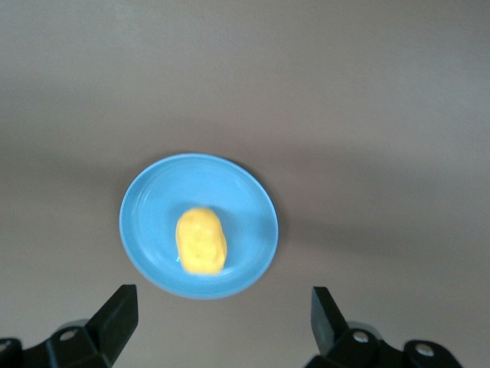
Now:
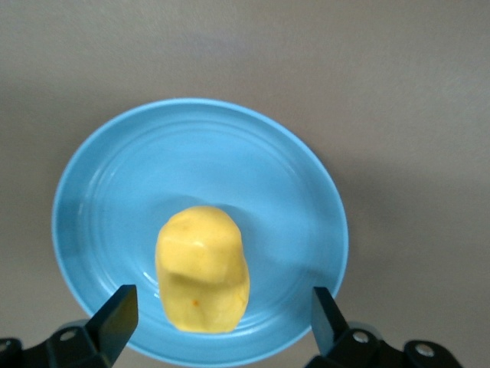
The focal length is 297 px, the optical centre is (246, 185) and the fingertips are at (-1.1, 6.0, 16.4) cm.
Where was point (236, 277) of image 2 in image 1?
[218, 243]
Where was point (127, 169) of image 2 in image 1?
[157, 189]
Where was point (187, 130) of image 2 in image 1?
[188, 167]
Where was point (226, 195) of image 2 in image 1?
[212, 200]
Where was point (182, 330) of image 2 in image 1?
[191, 272]
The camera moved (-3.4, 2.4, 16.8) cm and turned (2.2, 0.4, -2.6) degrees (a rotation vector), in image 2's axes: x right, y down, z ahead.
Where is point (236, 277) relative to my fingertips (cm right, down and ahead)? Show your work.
Same point in image 1: (218, 243)
Lens distortion: small, but the parallax is too slight for a reliable depth
Depth by eye ≈ 18.2 cm
Right of the camera = (x − centre x) × depth ÷ focal length = (236 − 246) × 18.2 ÷ 297 = -0.6 cm
Down from the camera = (y − centre y) × depth ÷ focal length = (277 − 185) × 18.2 ÷ 297 = 5.6 cm
From the fingertips = (right, down, depth) − fingertips = (-0.6, 5.6, 18.2) − (-1.1, 6.0, 16.4) = (0.5, -0.4, 1.8) cm
Between the fingers? no
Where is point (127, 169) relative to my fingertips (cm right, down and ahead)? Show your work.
Same point in image 1: (157, 189)
Lens distortion: small
With the camera's turn undone = (157, 189) rotated by (-2.2, -0.4, 2.6) degrees = (154, 196)
Parallax in x = 154 − 127 = 27 px
Pixels from centre = 154 − 246 = -92 px
Depth = (focal length × move right − pixels from centre × move ahead) ÷ parallax = (297 × (-3.4) − (-92) × 16.8) ÷ 27 = (-1009.8 − (-1545.6)) ÷ 27 = 535.8 ÷ 27 = 19.8 cm
Right of the camera = (x − centre x) × depth ÷ focal length = (127 − 246) × 19.8 ÷ 297 = -7.9 cm
Down from the camera = (y − centre y) × depth ÷ focal length = (169 − 185) × 19.8 ÷ 297 = -1.1 cm
From the fingertips = (right, down, depth) − fingertips = (-7.9, -1.1, 19.8) − (-1.1, 6.0, 16.4) = (-6.8, -7.1, 3.4) cm
Between the fingers? no
